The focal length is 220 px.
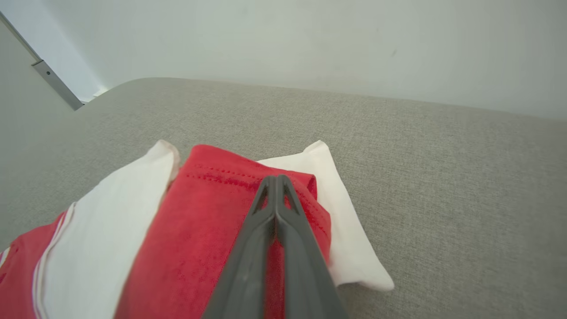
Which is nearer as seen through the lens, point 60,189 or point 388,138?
point 388,138

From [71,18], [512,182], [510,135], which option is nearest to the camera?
[512,182]

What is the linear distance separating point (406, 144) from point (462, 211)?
76 millimetres

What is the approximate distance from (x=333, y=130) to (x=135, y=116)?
1.066 feet

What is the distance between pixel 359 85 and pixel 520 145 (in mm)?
295

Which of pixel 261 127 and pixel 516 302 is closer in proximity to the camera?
pixel 516 302

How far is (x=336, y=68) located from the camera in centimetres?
42.4

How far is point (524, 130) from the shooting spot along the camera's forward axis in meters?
0.190

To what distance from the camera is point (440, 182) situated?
0.167 meters

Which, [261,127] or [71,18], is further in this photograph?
[71,18]

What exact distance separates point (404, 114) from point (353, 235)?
0.164 meters

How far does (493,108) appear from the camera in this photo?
0.348 metres

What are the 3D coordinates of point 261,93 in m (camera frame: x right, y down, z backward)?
(-0.034, -0.126, -0.329)

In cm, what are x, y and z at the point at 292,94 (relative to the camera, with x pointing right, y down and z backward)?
(1.2, -11.9, -31.2)

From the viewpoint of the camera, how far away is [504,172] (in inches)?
6.38

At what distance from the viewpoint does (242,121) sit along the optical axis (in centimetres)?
27.5

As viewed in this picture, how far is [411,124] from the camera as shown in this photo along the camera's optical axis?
0.221m

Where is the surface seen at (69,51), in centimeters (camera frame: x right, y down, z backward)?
(-85.6, -50.1, -82.4)

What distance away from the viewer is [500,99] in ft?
1.097

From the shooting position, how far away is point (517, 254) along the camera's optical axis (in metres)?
0.124

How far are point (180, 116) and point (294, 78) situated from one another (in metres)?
0.272

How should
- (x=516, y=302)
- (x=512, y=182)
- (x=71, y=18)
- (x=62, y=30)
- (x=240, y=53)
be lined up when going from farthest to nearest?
(x=62, y=30) → (x=71, y=18) → (x=240, y=53) → (x=512, y=182) → (x=516, y=302)

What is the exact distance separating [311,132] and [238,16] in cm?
36.9
